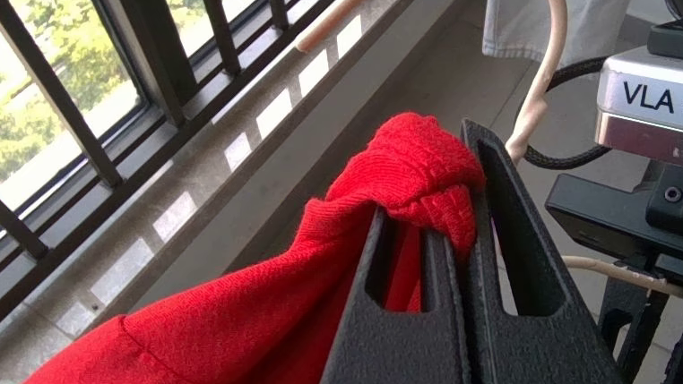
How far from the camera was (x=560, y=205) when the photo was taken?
0.708ft

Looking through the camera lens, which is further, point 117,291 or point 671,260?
point 117,291

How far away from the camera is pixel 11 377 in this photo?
2.522ft

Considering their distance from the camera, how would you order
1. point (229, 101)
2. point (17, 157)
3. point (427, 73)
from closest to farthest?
point (17, 157)
point (229, 101)
point (427, 73)

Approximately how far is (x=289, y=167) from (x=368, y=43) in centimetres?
30.0

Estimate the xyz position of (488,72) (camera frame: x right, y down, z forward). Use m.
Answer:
(0.354, -0.287, 1.369)

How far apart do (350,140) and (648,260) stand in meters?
1.02

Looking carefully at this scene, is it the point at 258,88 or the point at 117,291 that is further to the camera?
the point at 258,88

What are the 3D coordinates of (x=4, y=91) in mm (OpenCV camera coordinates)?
(-397, -120, 724)

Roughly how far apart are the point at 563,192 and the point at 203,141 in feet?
2.70

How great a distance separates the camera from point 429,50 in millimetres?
1395

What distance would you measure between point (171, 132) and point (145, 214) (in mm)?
128

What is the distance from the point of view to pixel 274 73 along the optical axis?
1.05 metres

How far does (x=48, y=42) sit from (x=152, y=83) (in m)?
0.14

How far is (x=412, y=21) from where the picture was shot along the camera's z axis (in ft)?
4.17

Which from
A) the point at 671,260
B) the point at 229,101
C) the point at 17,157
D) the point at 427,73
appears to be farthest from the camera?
the point at 427,73

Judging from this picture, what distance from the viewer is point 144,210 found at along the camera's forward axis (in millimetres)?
909

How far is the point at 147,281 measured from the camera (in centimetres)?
86.7

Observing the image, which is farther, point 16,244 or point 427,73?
point 427,73

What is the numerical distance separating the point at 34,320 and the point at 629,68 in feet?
2.78

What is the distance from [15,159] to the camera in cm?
77.4

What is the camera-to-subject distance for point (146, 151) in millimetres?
879

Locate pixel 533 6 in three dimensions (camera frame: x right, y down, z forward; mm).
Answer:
(264, -255, 770)
